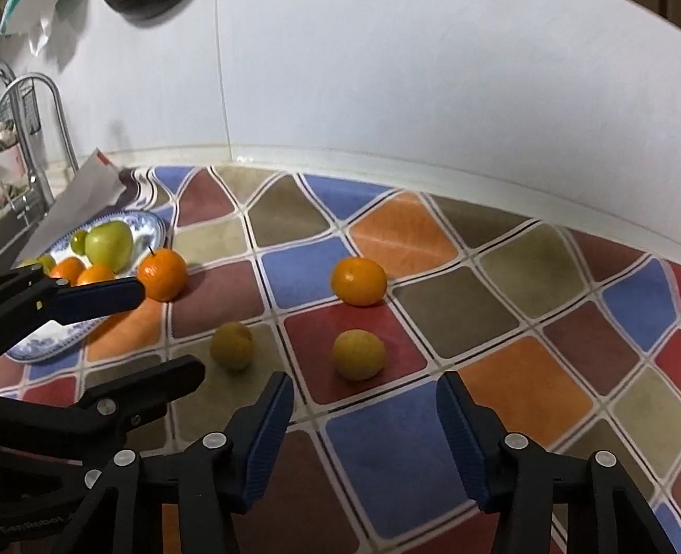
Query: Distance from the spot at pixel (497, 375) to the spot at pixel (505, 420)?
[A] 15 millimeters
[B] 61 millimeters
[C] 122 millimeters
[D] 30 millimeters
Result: [D]
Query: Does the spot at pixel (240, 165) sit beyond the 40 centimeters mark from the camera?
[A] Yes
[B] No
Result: [B]
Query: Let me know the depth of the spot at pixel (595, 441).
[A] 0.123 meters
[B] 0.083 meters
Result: [A]
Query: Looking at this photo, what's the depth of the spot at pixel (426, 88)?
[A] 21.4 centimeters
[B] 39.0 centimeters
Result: [A]
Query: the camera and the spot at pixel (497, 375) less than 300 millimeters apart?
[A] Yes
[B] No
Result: [A]
